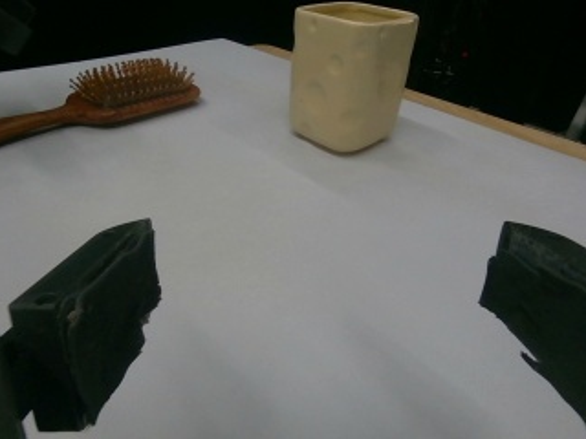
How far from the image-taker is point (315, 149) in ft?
1.19

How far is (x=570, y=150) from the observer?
1.382 feet

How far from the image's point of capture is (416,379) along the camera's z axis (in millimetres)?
185

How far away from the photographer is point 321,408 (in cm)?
17.1

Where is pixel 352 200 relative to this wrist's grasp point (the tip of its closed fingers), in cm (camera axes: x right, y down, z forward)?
(3.9, -2.3, 18.8)

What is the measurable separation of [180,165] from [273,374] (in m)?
0.20

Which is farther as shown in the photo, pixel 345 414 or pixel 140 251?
pixel 345 414

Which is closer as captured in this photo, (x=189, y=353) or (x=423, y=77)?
(x=189, y=353)

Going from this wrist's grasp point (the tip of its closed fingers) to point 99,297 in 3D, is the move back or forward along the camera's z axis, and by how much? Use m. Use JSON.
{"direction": "back", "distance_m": 0.045}

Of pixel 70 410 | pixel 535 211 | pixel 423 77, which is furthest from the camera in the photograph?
pixel 423 77

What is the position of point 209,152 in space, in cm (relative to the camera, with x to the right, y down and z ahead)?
(-7.4, -5.9, 34.8)

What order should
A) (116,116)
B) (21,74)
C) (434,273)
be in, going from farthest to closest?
(21,74) → (116,116) → (434,273)

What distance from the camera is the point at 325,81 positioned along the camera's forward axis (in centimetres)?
32.5

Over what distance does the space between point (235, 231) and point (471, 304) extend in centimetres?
14.9

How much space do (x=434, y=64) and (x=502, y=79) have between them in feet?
0.96

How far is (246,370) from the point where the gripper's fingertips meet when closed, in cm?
9.8

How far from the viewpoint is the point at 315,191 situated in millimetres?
307

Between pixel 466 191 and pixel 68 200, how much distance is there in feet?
0.99

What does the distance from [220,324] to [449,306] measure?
12.5 centimetres

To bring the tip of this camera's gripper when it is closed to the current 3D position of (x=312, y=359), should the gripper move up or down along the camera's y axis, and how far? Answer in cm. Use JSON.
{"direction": "down", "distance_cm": 5.9}

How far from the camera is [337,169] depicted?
33.7cm

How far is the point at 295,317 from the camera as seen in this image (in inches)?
8.25

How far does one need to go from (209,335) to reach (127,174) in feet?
0.57

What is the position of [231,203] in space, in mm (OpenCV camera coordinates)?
(-45, -11, 288)

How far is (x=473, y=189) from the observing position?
1.061 ft

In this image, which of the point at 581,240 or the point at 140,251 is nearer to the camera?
the point at 140,251

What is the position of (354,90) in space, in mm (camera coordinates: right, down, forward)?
(48, -102, 316)
